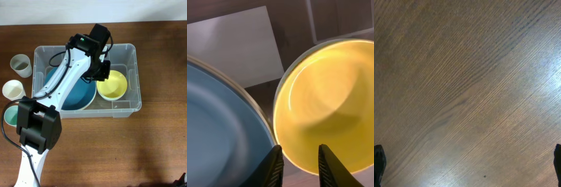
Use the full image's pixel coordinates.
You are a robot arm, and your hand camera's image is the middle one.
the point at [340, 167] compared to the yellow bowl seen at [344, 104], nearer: The point at [340, 167]
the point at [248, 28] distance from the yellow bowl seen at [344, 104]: 12.5 centimetres
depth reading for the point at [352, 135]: 17.1 centimetres
